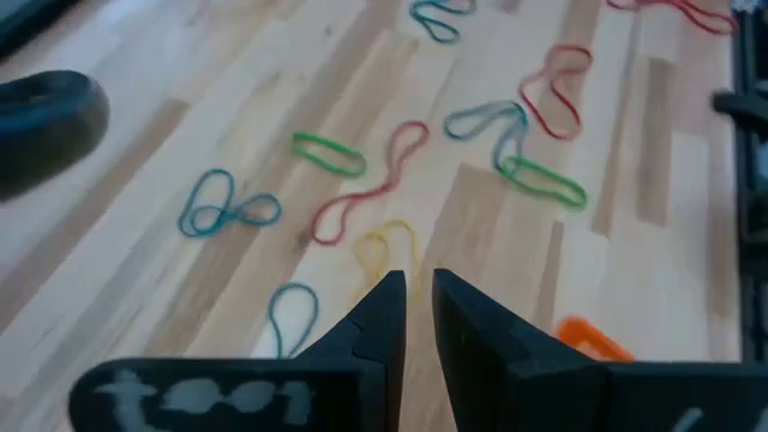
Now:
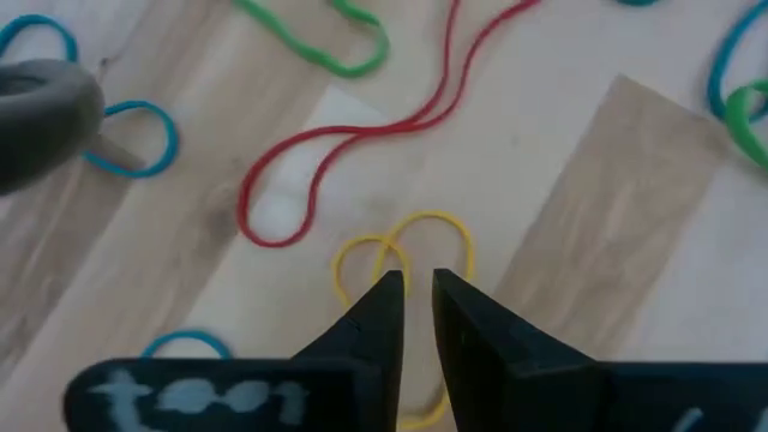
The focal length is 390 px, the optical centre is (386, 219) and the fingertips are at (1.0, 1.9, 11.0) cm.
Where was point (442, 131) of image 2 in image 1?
[393, 192]
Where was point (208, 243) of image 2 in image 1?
[297, 246]
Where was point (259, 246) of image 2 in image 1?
[321, 245]
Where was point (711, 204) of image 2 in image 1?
[507, 204]
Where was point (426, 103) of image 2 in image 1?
[385, 181]
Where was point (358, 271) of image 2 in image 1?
[366, 250]
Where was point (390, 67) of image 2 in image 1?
[368, 172]
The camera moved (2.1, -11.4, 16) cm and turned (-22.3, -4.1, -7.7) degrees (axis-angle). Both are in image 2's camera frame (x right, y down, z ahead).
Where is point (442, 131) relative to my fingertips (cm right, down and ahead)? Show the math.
Same point in image 1: (393, 192)
Lens distortion: small
Corrected for the turn = (393, 192) rotated by (22.3, 4.1, 7.7) degrees = (439, 30)
Disparity in y = 30 − 131 = -101 px
Pixels from centre = 30 − 219 = -189 px
Depth = (focal length × move down − pixels from centre × move ahead) / disparity = (390 × (-11.4) − (-189) × 16) / (-101) = (-4446 − (-3024)) / (-101) = -1422 / (-101) = 14.1 cm
Right of the camera = (x − centre x) × depth / focal length = (442 − 386) × 14.1 / 390 = 2.0 cm
Down from the camera = (y − centre y) × depth / focal length = (131 − 219) × 14.1 / 390 = -3.2 cm
Offset = (right, down, depth) − fingertips = (2.0, -3.2, 14.1) − (1.0, 1.9, 11.0) = (1.0, -5.1, 3.1) cm
If I closed now, would that point be between the fingertips? no
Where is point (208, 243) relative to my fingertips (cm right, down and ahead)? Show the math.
Same point in image 1: (297, 246)
Lens distortion: small
Corrected for the turn = (297, 246) rotated by (22.3, 4.1, 7.7) degrees = (330, 80)
Disparity in y = 80 − 243 = -163 px
Pixels from centre = 80 − 219 = -139 px
Depth = (focal length × move down − pixels from centre × move ahead) / disparity = (390 × (-11.4) − (-139) × 16) / (-163) = (-4446 − (-2224)) / (-163) = -2222 / (-163) = 13.6 cm
Right of the camera = (x − centre x) × depth / focal length = (208 − 386) × 13.6 / 390 = -6.2 cm
Down from the camera = (y − centre y) × depth / focal length = (243 − 219) × 13.6 / 390 = 0.8 cm
Offset = (right, down, depth) − fingertips = (-6.2, 0.8, 13.6) − (1.0, 1.9, 11.0) = (-7.2, -1.1, 2.6) cm
If I closed now, would that point be between the fingertips? no
